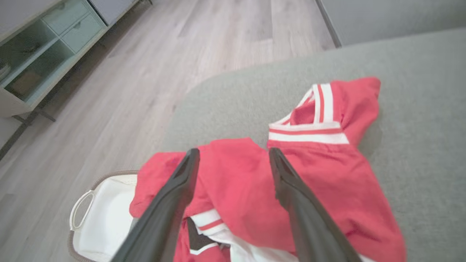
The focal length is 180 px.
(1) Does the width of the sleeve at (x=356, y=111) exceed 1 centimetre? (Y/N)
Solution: Y
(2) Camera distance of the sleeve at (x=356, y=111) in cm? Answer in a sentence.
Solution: The sleeve at (x=356, y=111) sits 15.5 centimetres from the camera.
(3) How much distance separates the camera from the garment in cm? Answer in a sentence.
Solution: The camera depth at the garment is 15.3 centimetres.
